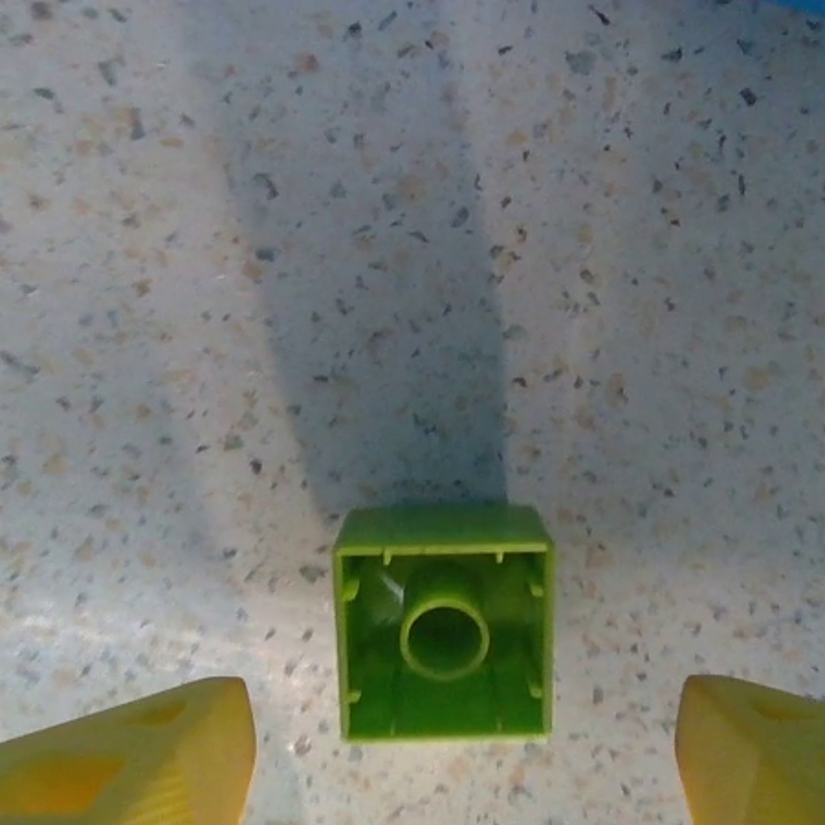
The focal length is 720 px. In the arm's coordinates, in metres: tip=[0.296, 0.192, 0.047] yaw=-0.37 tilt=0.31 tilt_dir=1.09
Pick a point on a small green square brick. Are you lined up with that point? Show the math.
Small green square brick: pixel (440, 585)
Spot straight below the gripper: (460, 662)
Offset right in the image ≈ -0.002 m
Offset up in the image ≈ 0.011 m
Image right, in the arm's axes = (cos(yaw), sin(yaw)) = (cos(-0.37), sin(-0.37)) = (0.932, -0.362)
Image up, in the arm's axes = (-sin(yaw), cos(yaw)) = (0.362, 0.932)
Move = offset right × image right + offset up × image up = -0.002 × (0.932, -0.362) + 0.011 × (0.362, 0.932) = (0.002, 0.011) m
New position = tip + move = (0.296, 0.192) + (0.002, 0.011) = (0.298, 0.203) m
Distance to move = √(0.002² + 0.011²) = 0.011 m
Lined up (within 0.02 m)? 0.011 < 0.02, so yes
